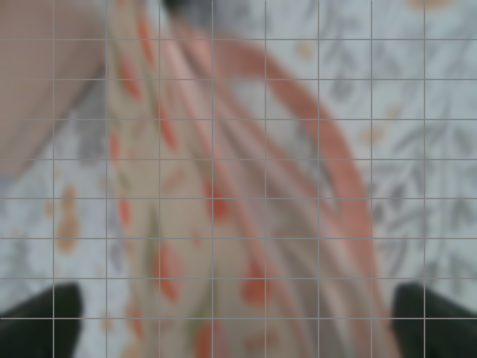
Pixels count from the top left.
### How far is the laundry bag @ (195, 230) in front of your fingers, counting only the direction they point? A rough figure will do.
70 mm

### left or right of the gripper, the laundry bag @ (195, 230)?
left

